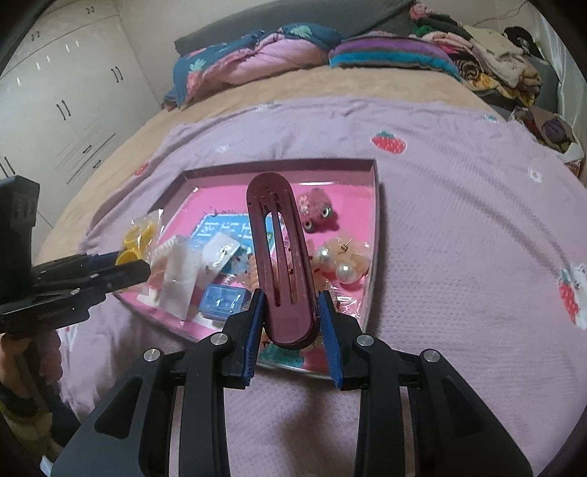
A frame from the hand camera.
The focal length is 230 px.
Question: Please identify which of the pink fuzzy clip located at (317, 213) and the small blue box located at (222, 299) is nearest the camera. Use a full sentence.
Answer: Looking at the pink fuzzy clip located at (317, 213) and the small blue box located at (222, 299), the camera sits closer to the small blue box.

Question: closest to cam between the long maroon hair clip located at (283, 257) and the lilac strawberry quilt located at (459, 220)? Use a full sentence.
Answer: Looking at the long maroon hair clip located at (283, 257) and the lilac strawberry quilt located at (459, 220), the camera sits closer to the long maroon hair clip.

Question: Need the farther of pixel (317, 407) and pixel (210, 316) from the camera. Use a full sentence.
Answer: Comparing how far pixel (317, 407) and pixel (210, 316) are from the camera, the farther is pixel (210, 316).

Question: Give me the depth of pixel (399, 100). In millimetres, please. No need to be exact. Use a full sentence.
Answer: The distance between the camera and pixel (399, 100) comes out to 428mm.

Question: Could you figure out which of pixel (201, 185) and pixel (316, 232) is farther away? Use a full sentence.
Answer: In terms of distance to the camera, between pixel (201, 185) and pixel (316, 232) the larger belongs to pixel (201, 185).

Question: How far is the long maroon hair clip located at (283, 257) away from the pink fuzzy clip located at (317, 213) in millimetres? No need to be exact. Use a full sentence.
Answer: The estimated distance from the pink fuzzy clip located at (317, 213) to the long maroon hair clip located at (283, 257) is 99mm.

